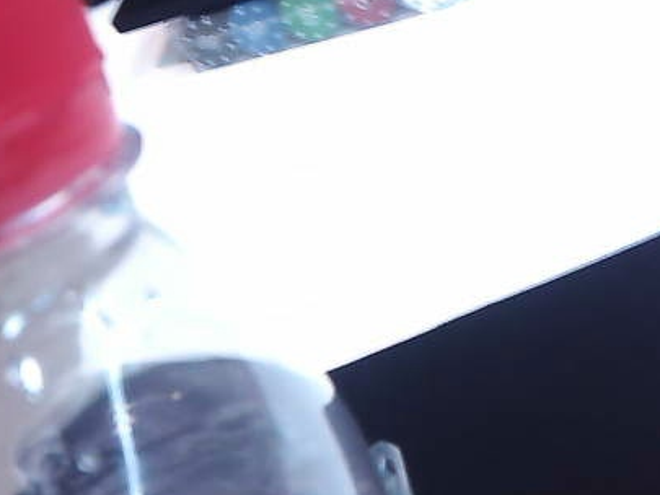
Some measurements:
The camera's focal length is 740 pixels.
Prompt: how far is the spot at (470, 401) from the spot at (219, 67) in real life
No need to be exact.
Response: 13 in

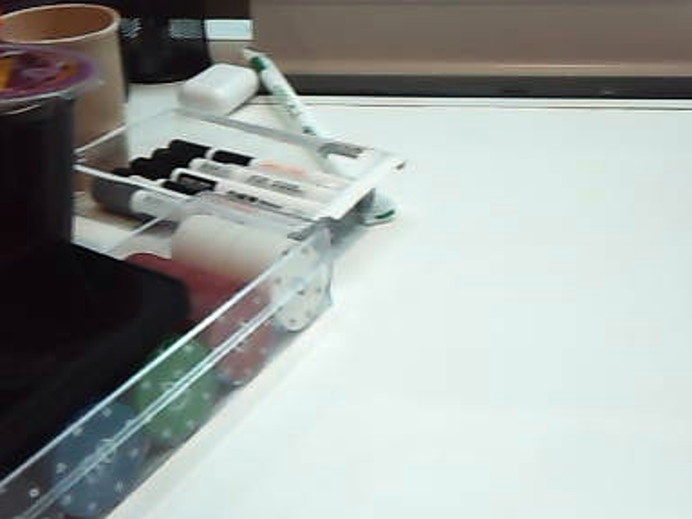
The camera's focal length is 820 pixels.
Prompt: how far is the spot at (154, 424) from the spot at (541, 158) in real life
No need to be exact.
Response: 12 in

